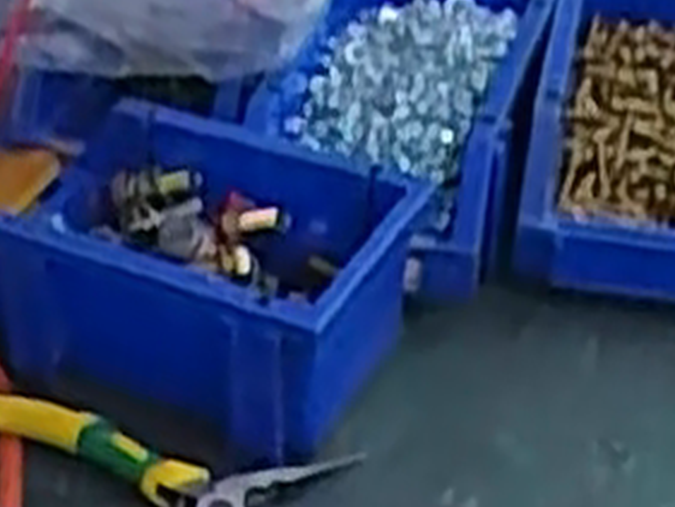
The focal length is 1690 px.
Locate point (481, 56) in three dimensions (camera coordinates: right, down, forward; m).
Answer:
(0.058, -0.079, 0.697)

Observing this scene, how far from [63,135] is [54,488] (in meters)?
0.167

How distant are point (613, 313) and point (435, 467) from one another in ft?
0.392

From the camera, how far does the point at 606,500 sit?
1.987ft

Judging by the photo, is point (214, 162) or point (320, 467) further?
point (214, 162)

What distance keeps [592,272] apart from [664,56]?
0.409 ft

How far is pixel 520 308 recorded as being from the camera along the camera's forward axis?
67.5cm

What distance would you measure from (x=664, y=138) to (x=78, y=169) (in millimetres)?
243

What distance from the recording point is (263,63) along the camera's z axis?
2.208 ft

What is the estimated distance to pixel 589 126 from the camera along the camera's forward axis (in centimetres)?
71.3

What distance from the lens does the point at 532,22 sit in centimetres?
74.8

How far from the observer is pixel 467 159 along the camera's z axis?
2.219 ft

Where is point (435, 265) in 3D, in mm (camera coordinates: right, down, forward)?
(38, 5, 667)

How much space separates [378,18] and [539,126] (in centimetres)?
9.4

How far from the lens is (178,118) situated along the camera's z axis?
661mm

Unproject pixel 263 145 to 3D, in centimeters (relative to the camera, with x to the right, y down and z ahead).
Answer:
(-2.9, -4.2, 65.9)

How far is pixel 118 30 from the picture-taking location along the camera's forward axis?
2.204 ft

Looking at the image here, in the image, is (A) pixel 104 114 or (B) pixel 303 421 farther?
(A) pixel 104 114

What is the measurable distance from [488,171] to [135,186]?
0.139m

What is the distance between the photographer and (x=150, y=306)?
0.595 m
